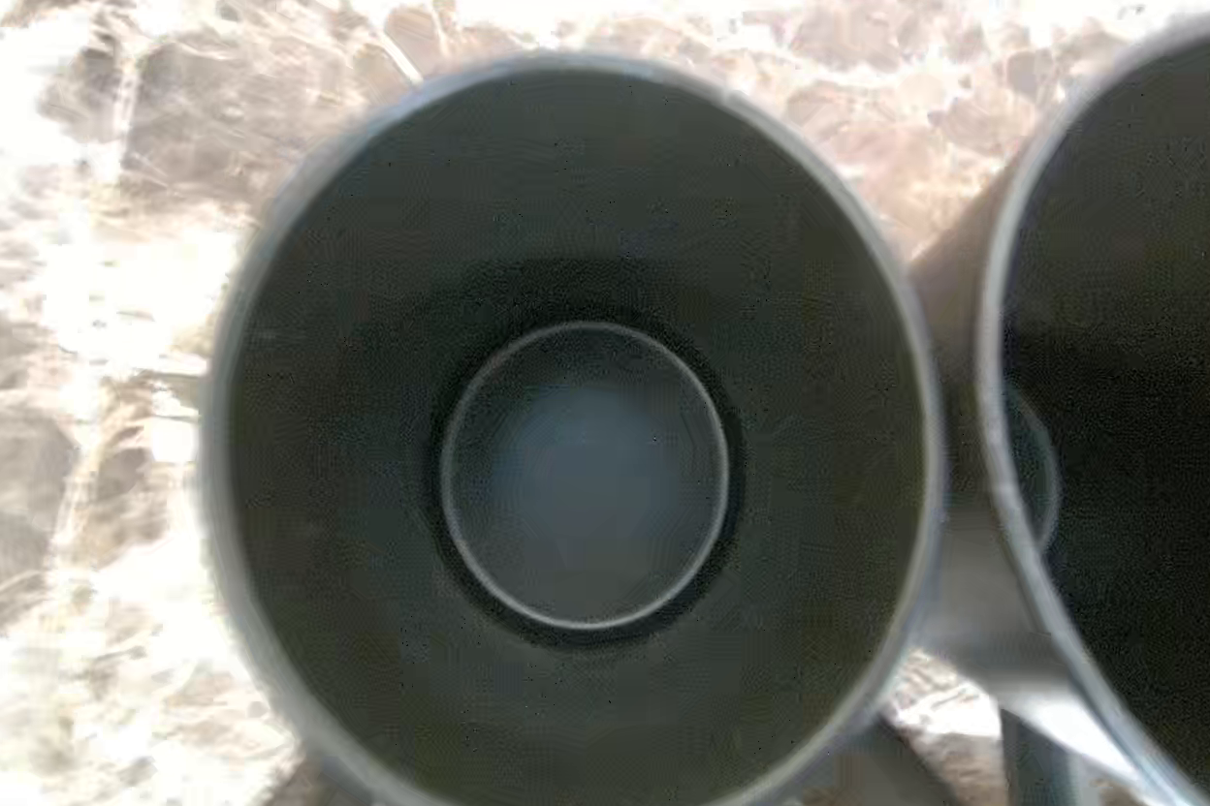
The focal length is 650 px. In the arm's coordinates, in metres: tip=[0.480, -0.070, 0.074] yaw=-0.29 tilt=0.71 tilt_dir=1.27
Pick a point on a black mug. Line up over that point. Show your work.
Black mug: at (574, 486)
Where the gripper would land: (603, 754)
Offset right in the image ≈ -0.006 m
Offset up in the image ≈ 0.041 m
Image right, in the arm's axes = (cos(yaw), sin(yaw)) = (cos(-0.29), sin(-0.29)) = (0.958, -0.286)
Image up, in the arm's axes = (-sin(yaw), cos(yaw)) = (0.286, 0.958)
Move = offset right × image right + offset up × image up = -0.006 × (0.958, -0.286) + 0.041 × (0.286, 0.958) = (0.006, 0.041) m
Target = tip + move = (0.480, -0.070) + (0.006, 0.041) = (0.486, -0.029) m
Distance to move = √(0.006² + 0.041²) = 0.041 m
Already lined up (within 0.02 m)? 0.041 ≥ 0.02, so no
